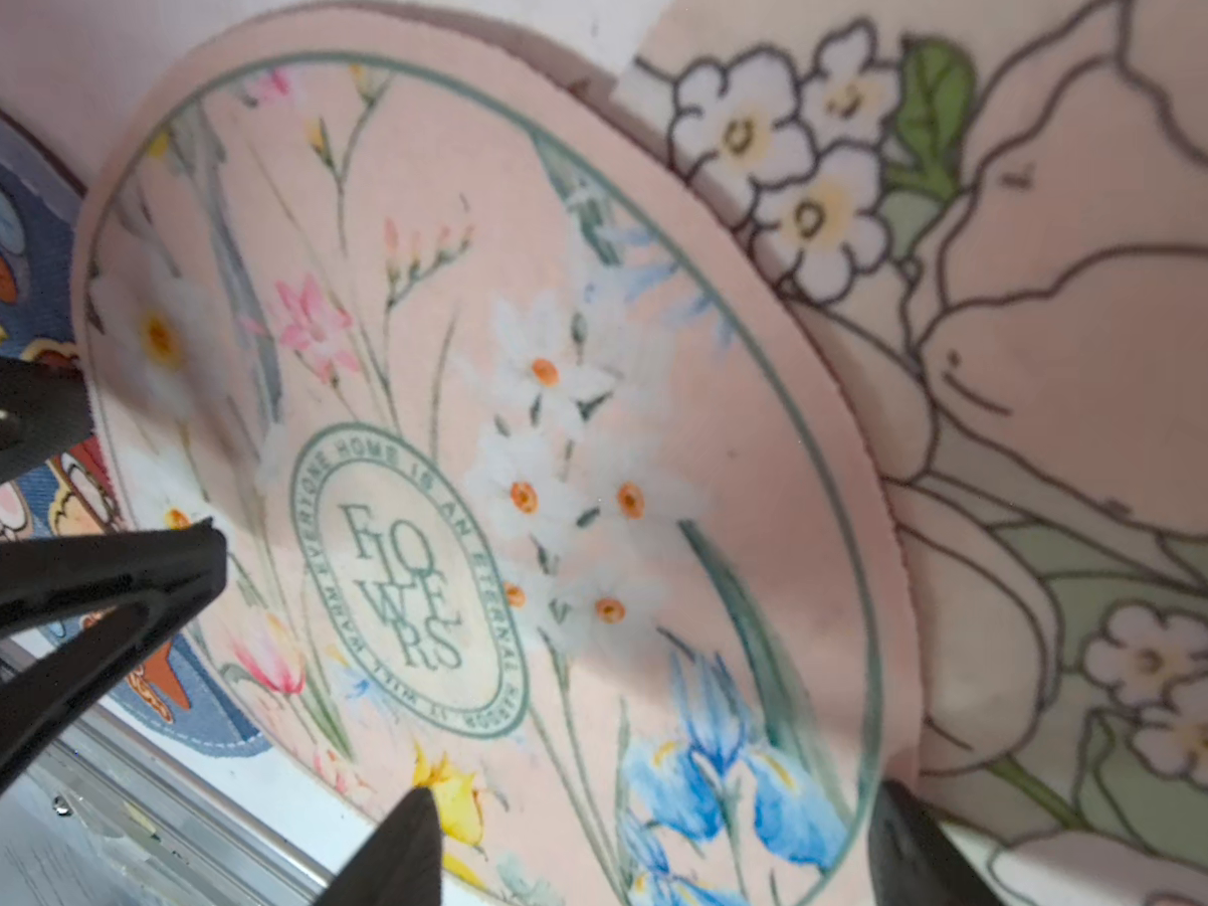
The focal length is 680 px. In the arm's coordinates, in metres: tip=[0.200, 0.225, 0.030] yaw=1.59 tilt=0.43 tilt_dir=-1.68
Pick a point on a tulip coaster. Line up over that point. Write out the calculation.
Tulip coaster: pixel (442, 353)
Going straight down, the gripper lands at: (725, 714)
Gap right in the image ≈ -0.049 m
Gap up in the image ≈ 0.053 m
Image right, in the arm's axes = (cos(yaw), sin(yaw)) = (cos(1.59), sin(1.59)) = (-0.019, 1.000)
Image up, in the arm's axes = (-sin(yaw), cos(yaw)) = (-1.000, -0.019)
Move = gap right * image right + gap up * image up = -0.049 * (-0.019, 1.000) + 0.053 * (-1.000, -0.019) = (-0.052, -0.050) m
Goal = tip + move = (0.200, 0.225) + (-0.052, -0.050) = (0.148, 0.175) m
Length of the move = sqrt((-0.052)^2 + (-0.050)^2) = 0.072 m
Lined up already (within 0.02 m)? 0.072 >= 0.02, so no
